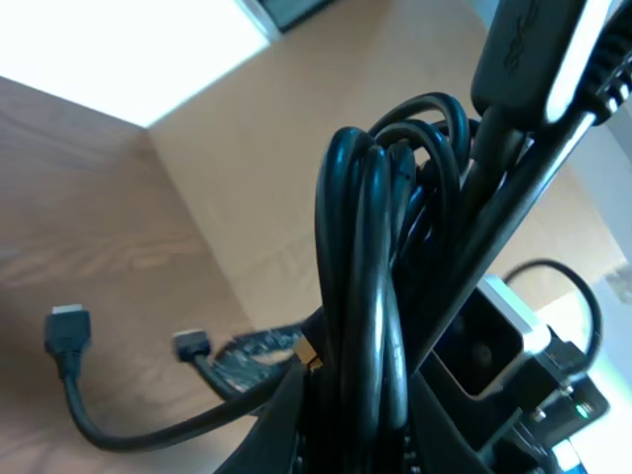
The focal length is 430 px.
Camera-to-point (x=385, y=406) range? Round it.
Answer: 7 cm
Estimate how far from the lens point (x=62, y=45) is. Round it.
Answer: 71 cm
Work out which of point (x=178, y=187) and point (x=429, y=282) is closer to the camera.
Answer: point (x=429, y=282)
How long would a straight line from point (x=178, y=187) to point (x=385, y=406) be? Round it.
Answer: 103 cm
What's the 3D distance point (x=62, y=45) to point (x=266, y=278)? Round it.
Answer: 57 cm
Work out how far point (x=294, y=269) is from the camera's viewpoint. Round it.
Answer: 98 cm
